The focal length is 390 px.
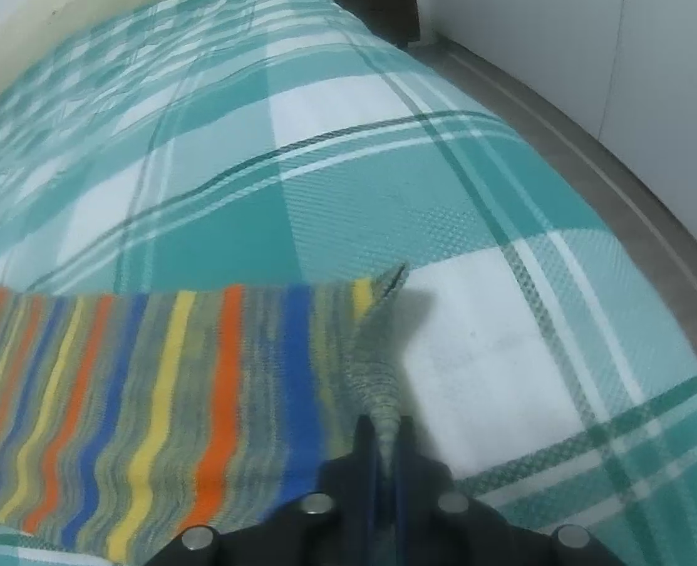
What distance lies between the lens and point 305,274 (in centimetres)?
14.8

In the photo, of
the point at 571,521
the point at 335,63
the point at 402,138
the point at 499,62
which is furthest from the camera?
the point at 499,62

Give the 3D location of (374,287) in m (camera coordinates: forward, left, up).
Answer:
(0.137, -0.009, -0.001)

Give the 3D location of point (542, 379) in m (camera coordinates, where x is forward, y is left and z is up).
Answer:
(0.108, -0.062, -0.030)

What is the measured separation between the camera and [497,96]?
1082mm

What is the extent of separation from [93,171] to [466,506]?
36.8cm

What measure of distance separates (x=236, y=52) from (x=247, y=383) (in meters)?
0.41

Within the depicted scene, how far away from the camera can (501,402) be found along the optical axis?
0.11m

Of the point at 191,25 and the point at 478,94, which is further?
the point at 478,94

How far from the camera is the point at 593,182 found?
782 millimetres

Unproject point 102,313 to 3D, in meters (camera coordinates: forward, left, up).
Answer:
(0.162, 0.124, -0.012)

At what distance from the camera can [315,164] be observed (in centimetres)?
18.8

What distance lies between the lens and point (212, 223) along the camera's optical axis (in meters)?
0.18

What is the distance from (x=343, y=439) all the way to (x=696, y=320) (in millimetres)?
810

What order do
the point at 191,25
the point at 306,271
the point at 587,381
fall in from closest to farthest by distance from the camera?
the point at 587,381, the point at 306,271, the point at 191,25

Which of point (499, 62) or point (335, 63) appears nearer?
point (335, 63)

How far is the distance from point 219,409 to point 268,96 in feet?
0.73

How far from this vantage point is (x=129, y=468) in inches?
4.28

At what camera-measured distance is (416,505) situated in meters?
0.07

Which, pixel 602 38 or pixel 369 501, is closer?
pixel 369 501

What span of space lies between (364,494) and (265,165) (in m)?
0.17

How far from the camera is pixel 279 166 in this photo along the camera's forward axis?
0.19 meters

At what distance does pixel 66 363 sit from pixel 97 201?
0.489 feet
